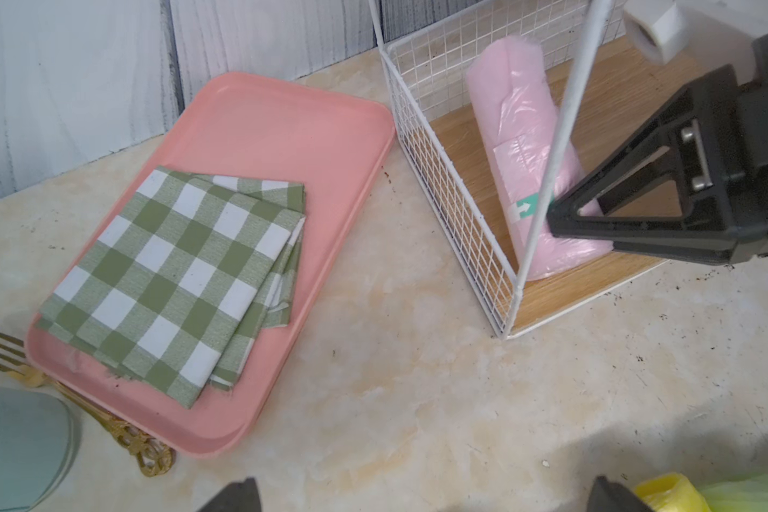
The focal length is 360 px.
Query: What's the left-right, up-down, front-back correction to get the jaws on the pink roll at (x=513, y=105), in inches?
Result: About 2.3 inches to the right, 3.2 inches up and 6.7 inches forward.
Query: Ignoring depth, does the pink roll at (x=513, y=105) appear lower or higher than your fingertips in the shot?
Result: The pink roll at (x=513, y=105) is higher in the shot.
